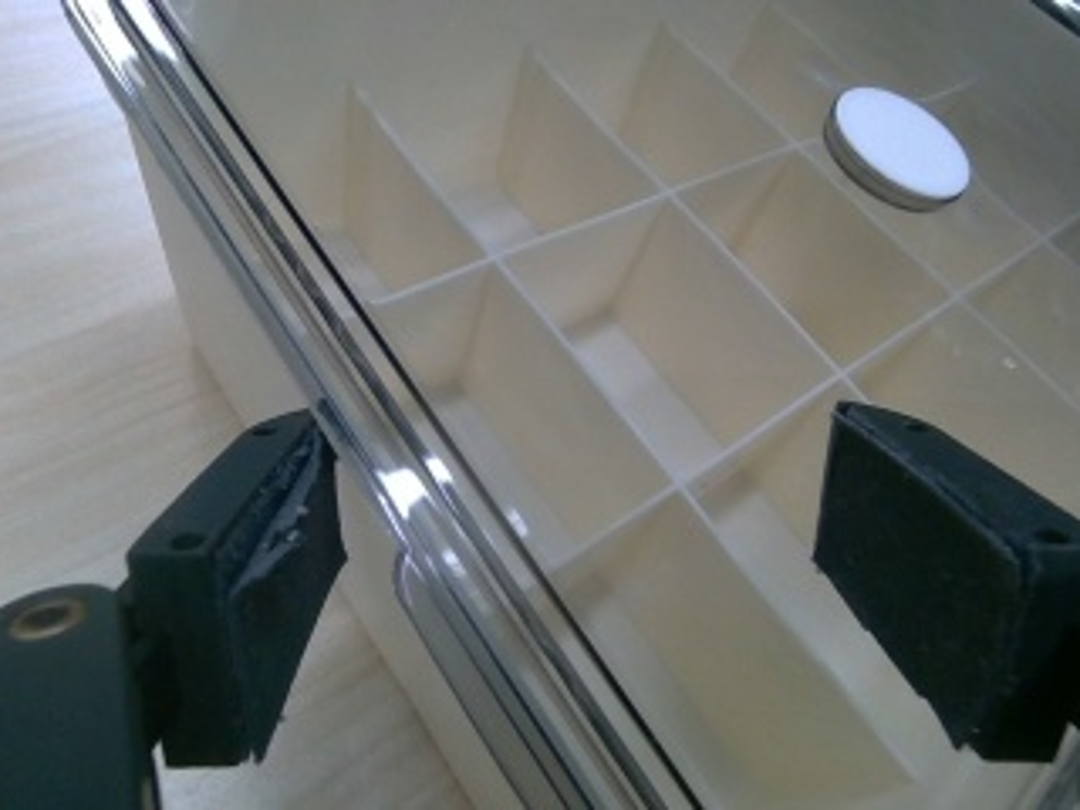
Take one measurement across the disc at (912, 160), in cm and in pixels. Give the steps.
Actual size ≈ 4.9 cm
Edge pixels: (830, 106), (960, 192)
Apparent size = √((960 − 830)² + (192 − 106)²) = 156 px
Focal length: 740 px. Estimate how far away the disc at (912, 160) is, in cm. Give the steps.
Depth = focal length × actual size / apparent size = 740 × 4.9 / 156 = 23.2 cm
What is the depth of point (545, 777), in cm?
8.3
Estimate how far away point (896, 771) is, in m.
0.13
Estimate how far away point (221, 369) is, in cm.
16.9
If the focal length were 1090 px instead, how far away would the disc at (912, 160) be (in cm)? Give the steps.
Depth = focal length × actual size / apparent size = 1090 × 4.9 / 156 = 34.2 cm
